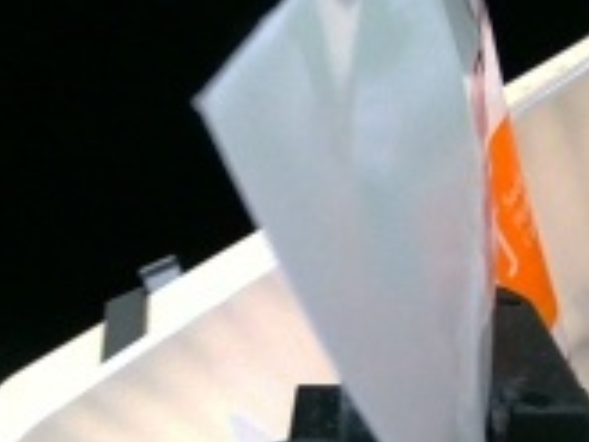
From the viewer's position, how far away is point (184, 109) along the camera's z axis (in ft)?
3.015

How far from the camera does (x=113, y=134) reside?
35.97 inches

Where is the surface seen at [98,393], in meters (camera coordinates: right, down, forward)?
(-0.051, 0.046, 0.207)

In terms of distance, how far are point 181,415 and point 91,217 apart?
2.572 feet

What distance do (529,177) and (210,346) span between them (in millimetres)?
96

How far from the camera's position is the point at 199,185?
98.5 centimetres

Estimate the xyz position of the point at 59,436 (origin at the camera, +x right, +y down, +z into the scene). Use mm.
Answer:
(-62, 57, 208)

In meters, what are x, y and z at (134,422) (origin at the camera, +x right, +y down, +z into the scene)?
(-0.043, 0.055, 0.214)

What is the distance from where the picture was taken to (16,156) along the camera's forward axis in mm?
899

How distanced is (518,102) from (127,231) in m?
0.845

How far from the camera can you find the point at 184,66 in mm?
888

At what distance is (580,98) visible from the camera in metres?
0.195

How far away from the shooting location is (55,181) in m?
0.930

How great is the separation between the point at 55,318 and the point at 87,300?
0.165 feet

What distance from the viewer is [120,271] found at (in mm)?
1032

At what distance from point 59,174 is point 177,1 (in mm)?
243

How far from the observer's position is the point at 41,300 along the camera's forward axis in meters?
1.024
